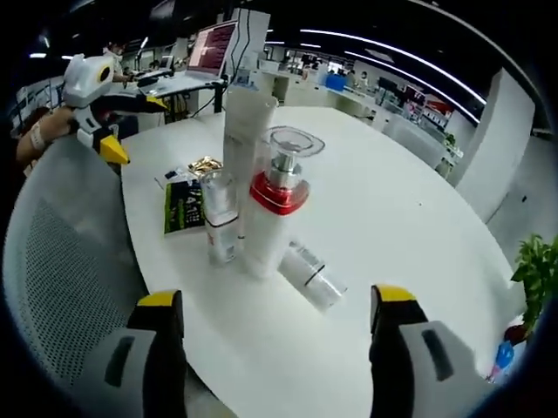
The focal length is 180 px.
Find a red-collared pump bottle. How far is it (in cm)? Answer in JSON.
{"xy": [280, 187], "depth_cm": 12.2}
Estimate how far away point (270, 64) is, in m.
2.767
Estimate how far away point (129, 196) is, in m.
0.252
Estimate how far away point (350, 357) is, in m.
0.148
